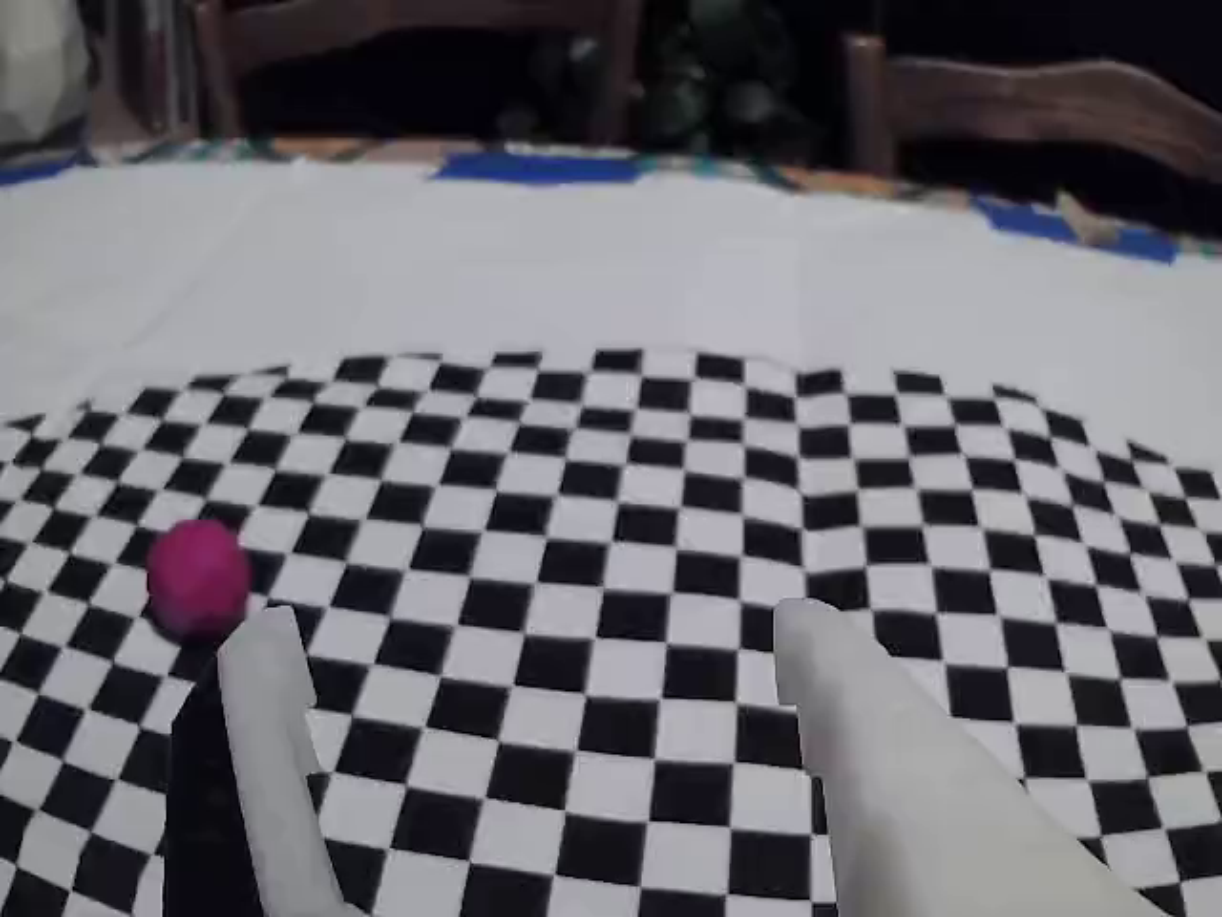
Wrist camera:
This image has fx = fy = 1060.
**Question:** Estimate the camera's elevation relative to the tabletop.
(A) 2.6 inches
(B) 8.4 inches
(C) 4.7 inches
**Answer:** B

